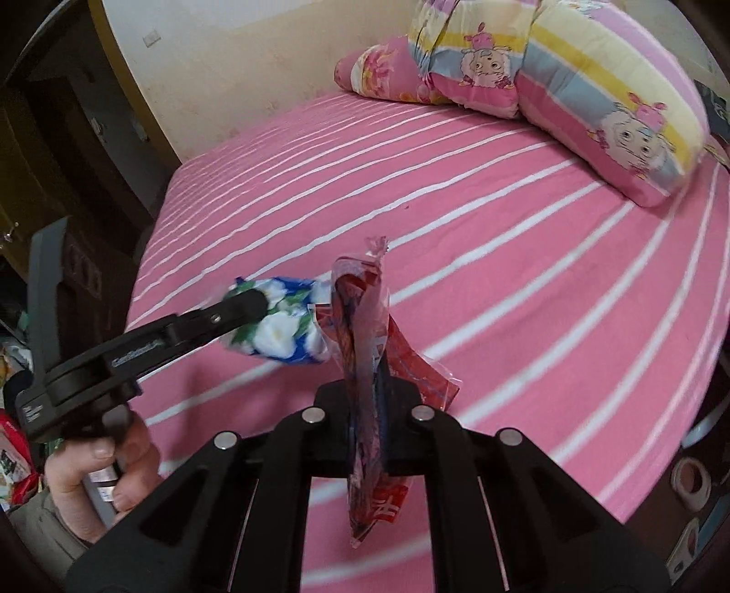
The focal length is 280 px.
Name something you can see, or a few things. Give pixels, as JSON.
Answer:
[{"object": "grey-green sleeve", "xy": [41, 538]}]

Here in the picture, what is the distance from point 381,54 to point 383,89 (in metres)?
0.130

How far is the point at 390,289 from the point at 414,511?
19.4 centimetres

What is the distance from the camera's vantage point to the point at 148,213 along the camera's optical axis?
2.145 metres

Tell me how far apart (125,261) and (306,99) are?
65.32 inches

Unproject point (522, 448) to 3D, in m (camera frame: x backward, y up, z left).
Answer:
(-0.058, -0.041, -0.042)

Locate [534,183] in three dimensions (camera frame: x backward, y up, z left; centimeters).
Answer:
(-31.8, 15.3, -23.4)

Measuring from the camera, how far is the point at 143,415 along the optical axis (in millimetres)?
240

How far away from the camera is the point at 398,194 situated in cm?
36.3

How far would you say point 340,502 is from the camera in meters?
0.160

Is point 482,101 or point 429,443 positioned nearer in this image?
point 429,443

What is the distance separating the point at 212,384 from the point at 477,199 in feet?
1.224

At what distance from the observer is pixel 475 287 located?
24.6 cm

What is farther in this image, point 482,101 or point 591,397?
point 482,101

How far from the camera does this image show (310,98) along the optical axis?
4.208 ft

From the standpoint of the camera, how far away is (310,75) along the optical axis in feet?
3.872

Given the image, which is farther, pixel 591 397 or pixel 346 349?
pixel 591 397

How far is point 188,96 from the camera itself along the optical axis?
960 millimetres
